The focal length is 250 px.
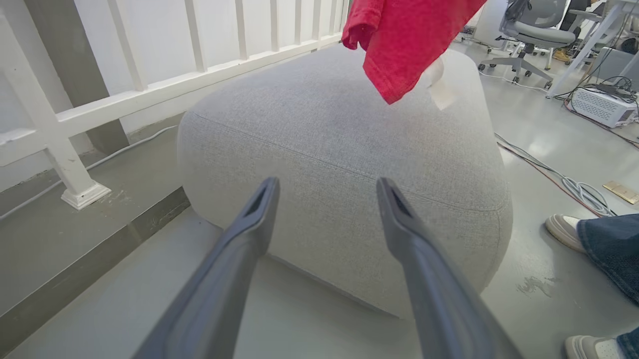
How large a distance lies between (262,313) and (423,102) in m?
0.491

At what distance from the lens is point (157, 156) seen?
26.26 inches

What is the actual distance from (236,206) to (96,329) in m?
0.335

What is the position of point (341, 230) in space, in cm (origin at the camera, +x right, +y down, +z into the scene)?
(3.0, 8.2, 32.9)

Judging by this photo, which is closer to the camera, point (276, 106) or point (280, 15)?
point (276, 106)

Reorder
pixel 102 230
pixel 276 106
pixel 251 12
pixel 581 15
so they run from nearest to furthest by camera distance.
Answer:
pixel 276 106, pixel 102 230, pixel 251 12, pixel 581 15

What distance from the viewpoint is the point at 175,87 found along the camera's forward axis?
2.035ft

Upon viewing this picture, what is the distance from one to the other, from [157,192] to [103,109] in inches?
8.15

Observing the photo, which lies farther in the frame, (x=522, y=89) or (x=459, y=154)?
(x=522, y=89)

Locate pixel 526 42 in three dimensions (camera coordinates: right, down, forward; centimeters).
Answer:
(202.5, -125.4, 226.4)

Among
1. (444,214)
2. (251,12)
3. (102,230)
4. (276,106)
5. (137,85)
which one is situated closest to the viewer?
(444,214)

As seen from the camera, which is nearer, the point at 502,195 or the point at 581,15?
the point at 502,195

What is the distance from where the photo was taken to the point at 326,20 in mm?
1323

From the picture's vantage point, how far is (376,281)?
35.2cm

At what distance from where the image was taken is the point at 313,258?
0.383 metres

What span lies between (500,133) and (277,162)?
4.442ft

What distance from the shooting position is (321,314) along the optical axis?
1.533 feet

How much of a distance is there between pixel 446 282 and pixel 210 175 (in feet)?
1.280

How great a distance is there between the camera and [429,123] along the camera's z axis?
0.369 meters

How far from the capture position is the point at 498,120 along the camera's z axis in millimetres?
1375

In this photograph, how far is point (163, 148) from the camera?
0.699 meters

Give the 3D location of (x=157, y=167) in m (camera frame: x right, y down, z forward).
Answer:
(-0.432, -0.008, 0.634)

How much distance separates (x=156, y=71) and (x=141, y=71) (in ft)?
0.905
